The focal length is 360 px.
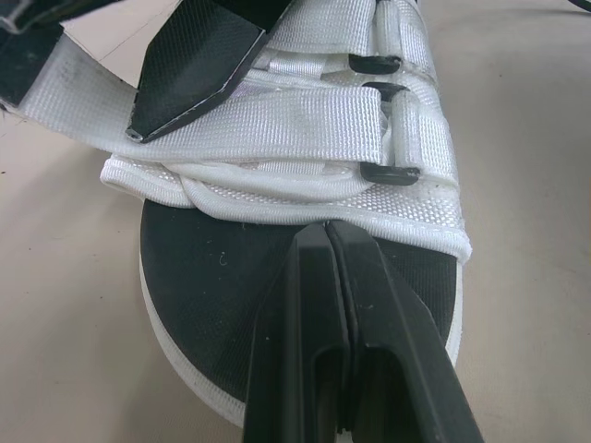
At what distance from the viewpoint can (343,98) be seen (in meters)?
0.101

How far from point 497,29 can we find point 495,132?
12.3 centimetres

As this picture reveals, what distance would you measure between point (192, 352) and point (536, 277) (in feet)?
0.339

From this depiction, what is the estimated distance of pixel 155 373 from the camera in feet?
0.323

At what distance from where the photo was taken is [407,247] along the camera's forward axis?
0.098m

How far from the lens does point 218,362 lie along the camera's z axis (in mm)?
87

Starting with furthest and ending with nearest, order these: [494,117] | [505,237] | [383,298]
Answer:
[494,117] > [505,237] > [383,298]

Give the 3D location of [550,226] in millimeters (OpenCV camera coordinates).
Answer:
(89, 2, 126)

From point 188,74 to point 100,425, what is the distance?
0.095 meters

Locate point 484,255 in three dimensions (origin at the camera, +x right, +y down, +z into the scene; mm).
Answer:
(60, 11, 116)

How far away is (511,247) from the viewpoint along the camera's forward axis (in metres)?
0.119

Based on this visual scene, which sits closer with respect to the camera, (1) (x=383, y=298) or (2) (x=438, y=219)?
(1) (x=383, y=298)

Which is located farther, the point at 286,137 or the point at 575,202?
the point at 575,202

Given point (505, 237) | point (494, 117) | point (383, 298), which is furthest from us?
point (494, 117)

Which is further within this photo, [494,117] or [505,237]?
[494,117]

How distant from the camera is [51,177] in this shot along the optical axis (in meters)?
0.168

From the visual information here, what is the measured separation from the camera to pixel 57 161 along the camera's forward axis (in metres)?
0.178

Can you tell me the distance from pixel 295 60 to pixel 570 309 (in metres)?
0.110

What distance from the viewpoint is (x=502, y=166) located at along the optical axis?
14.9 centimetres

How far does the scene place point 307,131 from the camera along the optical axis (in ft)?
0.328

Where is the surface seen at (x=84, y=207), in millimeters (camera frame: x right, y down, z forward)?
(-89, -6, 151)

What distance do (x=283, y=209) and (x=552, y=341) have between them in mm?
81

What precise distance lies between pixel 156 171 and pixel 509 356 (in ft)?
0.369
